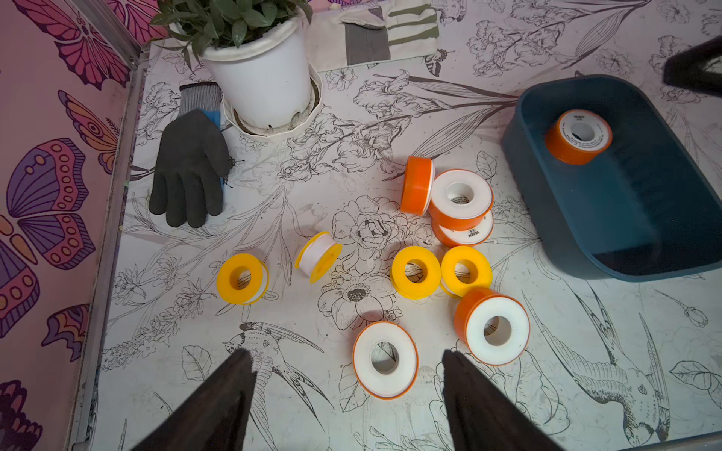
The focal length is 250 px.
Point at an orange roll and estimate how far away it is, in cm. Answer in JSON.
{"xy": [419, 166], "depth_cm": 31.4}
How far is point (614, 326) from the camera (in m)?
0.293
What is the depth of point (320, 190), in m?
0.374
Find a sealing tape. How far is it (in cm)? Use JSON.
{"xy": [497, 345], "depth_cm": 27.0}
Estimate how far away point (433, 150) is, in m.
0.384
